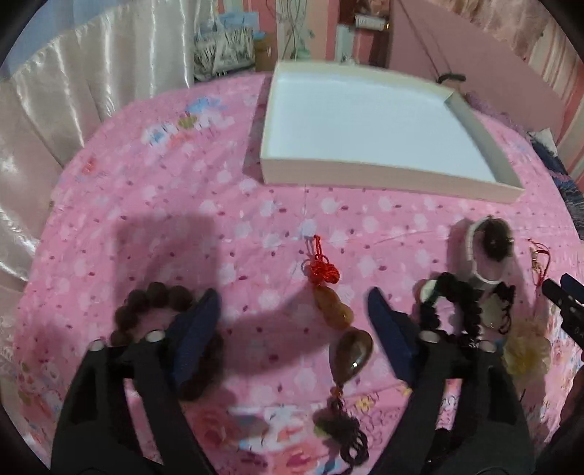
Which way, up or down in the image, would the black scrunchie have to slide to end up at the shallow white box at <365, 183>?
Up
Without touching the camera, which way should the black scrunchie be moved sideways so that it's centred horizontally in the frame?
Left
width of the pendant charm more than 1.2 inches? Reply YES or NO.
NO
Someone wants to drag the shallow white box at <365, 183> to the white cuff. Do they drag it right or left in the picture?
Right
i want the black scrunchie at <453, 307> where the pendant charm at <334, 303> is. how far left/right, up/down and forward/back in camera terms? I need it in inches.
Left: 4.1 inches, up: 0.5 inches, forward: 0.1 inches
